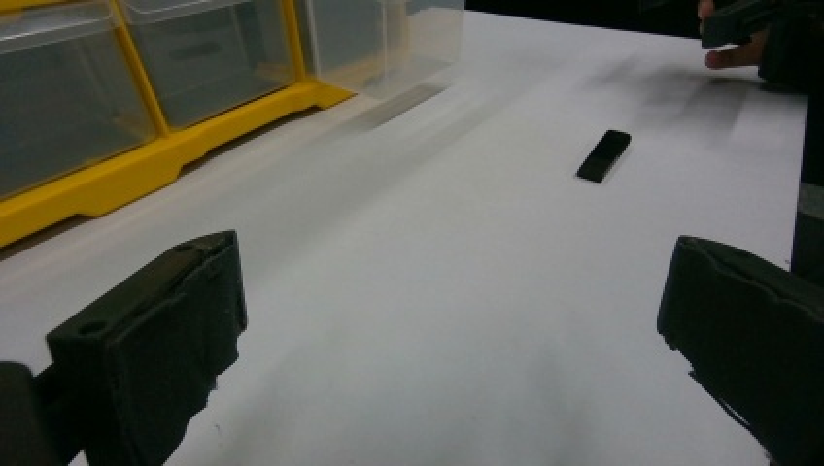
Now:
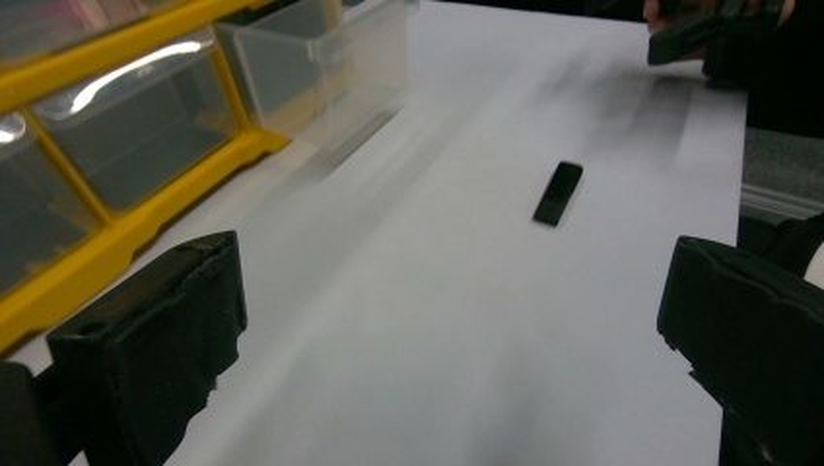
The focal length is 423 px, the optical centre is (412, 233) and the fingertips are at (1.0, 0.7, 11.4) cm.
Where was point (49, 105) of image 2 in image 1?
[134, 1]
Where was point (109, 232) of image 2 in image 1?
[164, 140]
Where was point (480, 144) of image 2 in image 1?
[526, 116]
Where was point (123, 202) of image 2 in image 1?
[182, 120]
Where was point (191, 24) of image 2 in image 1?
out of view
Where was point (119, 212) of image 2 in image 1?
[177, 127]
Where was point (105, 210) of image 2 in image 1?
[163, 121]
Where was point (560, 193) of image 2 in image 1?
[606, 155]
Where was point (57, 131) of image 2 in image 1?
[135, 23]
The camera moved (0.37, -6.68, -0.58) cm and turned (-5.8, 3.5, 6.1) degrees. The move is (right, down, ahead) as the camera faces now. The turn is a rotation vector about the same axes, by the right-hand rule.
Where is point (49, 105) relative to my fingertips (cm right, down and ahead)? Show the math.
Match in image 1: (134, 1)
Lens distortion: small
Without the rotation = (134, 1) rotated by (5.8, -3.5, -6.1) degrees = (48, -34)
Parallax in y = -34 - 105 = -139 px
Pixels from centre = -34 - 233 = -267 px
Depth = (focal length * move down - pixels from centre * move ahead) / parallax = (423 * (-6.68) - (-267) * (-0.58)) / (-139) = (-2825.64 - 154.86) / (-139) = -2980.5 / (-139) = 21.4 cm
Right of the camera = (x - centre x) * depth / focal length = (49 - 412) * 21.4 / 423 = -18.4 cm
Down from the camera = (y - centre y) * depth / focal length = (105 - 233) * 21.4 / 423 = -6.5 cm
From the fingertips = (right, down, depth) - fingertips = (-18.4, -6.5, 21.4) - (1.0, 0.7, 11.4) = (-19.4, -7.2, 10.0) cm
Is that point where the fingertips would close? no
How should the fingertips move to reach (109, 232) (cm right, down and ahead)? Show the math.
Match in image 1: (164, 140)
Lens distortion: small
Without the rotation = (164, 140) rotated by (5.8, -3.5, -6.1) degrees = (109, 120)
Parallax in y = 120 - 232 = -112 px
Pixels from centre = 120 - 233 = -113 px
Depth = (focal length * move down - pixels from centre * move ahead) / parallax = (423 * (-6.68) - (-113) * (-0.58)) / (-112) = (-2825.64 - 65.54) / (-112) = -2891.18 / (-112) = 25.8 cm
Right of the camera: about -18.6 cm
Down from the camera: about -0.1 cm
From the fingertips = (right, down, depth) - fingertips = (-18.6, -0.1, 25.8) - (1.0, 0.7, 11.4) = (-19.6, -0.8, 14.4) cm
Is that point where the fingertips would close? no
